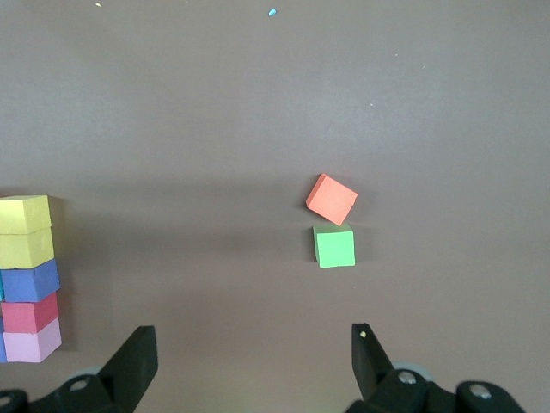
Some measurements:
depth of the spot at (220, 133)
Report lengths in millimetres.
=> Roughly 575 millimetres.
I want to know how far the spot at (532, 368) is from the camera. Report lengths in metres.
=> Roughly 0.63 metres.
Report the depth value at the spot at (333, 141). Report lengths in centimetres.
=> Roughly 57 centimetres.
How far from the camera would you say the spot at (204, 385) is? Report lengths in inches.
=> Roughly 26 inches.
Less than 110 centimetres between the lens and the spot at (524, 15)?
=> Yes.
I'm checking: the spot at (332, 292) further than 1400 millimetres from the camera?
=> No.
